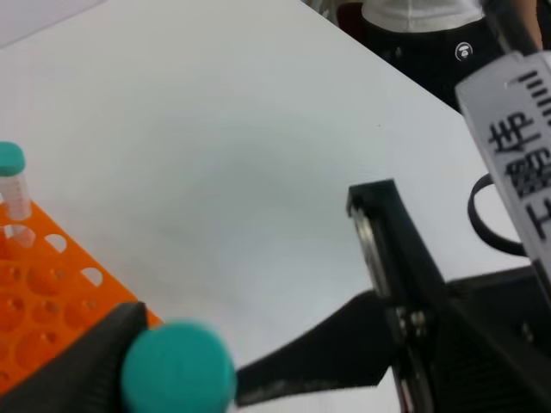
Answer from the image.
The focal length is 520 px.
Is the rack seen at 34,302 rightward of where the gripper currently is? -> No
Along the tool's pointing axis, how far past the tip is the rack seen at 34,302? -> Approximately 17.7 cm
